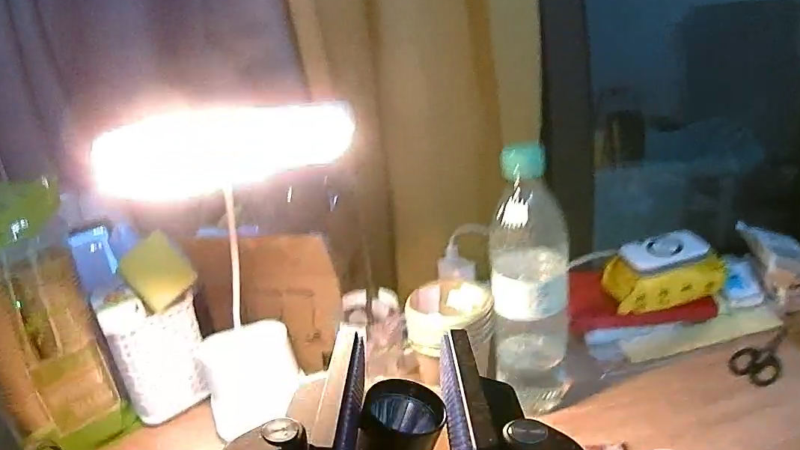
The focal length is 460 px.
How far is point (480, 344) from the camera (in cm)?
36.6
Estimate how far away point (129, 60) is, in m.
0.48
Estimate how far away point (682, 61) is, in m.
0.55
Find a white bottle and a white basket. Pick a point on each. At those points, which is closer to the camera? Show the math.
White bottle: at (529, 233), depth ~ 33.1 cm
White basket: at (155, 362), depth ~ 38.8 cm
Depths: 33.1 < 38.8
Closer to the camera: white bottle
